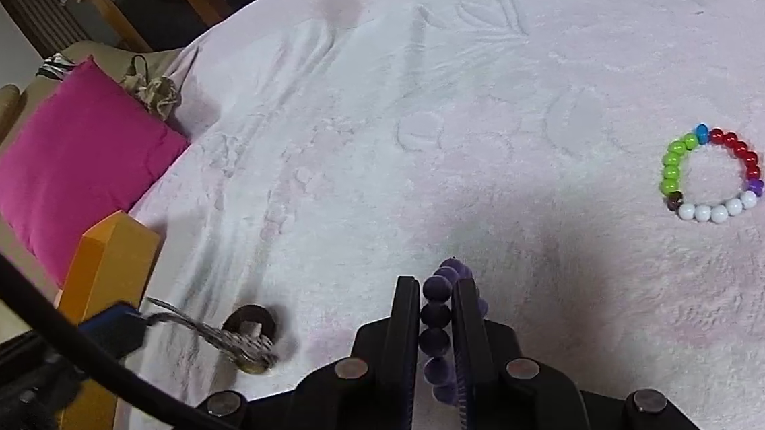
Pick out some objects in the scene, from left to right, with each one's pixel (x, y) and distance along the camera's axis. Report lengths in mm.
- dark brown ring: [256, 313], 262 mm
- colorful bead bracelet: [754, 190], 165 mm

